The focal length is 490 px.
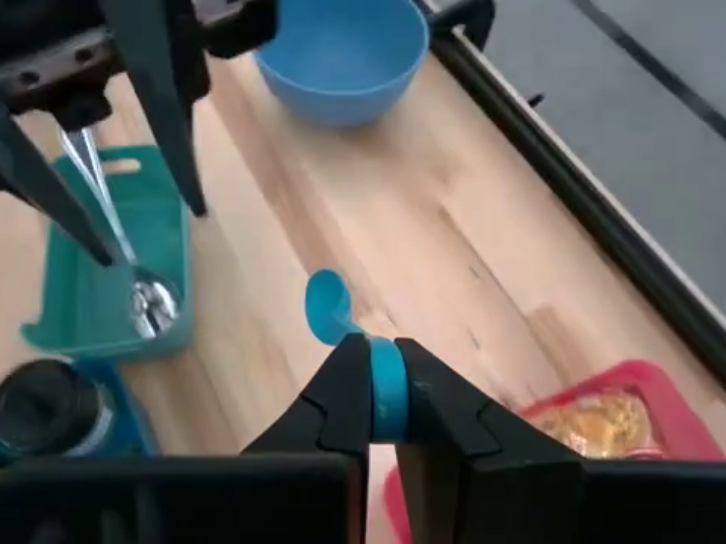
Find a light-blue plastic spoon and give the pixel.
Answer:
[339, 327]

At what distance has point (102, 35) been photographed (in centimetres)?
16.9

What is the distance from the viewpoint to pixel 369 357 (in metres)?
0.09

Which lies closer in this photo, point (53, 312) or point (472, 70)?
point (53, 312)

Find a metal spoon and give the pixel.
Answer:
[123, 248]

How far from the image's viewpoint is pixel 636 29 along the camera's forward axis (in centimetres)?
194.6

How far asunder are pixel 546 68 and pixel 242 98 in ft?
5.46

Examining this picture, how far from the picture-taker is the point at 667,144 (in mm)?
1691

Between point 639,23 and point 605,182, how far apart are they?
32.83 inches

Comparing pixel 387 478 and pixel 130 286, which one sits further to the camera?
pixel 130 286

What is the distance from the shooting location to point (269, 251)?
0.39m

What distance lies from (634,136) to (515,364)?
1637mm

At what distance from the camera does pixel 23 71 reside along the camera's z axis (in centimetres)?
16.1

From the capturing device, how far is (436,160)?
1.461 ft

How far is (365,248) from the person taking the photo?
0.40 m

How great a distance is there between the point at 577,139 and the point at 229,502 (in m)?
1.84

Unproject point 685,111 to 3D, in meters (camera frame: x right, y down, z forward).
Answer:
(1.122, -0.561, 1.766)

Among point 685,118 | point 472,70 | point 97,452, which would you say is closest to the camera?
point 97,452

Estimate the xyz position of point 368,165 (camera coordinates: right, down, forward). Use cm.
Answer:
(0.4, -9.4, 43.7)
